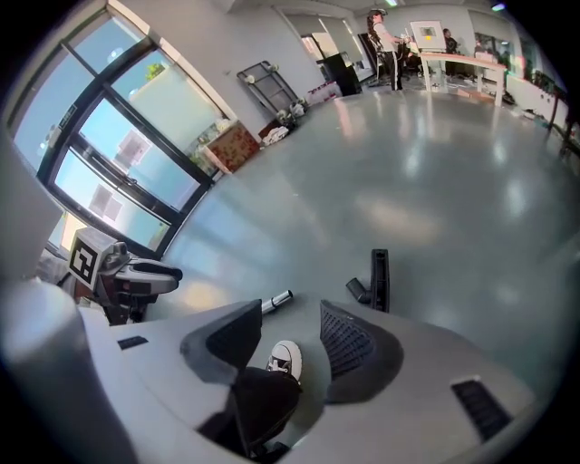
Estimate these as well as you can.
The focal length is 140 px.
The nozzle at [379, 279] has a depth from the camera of 32.8 centimetres.
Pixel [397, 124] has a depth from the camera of 62.8 centimetres.
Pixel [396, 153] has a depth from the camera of 52.5 centimetres.
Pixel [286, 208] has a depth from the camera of 71.1 centimetres.
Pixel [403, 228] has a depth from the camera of 37.0 centimetres.
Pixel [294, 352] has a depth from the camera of 33.2 centimetres.
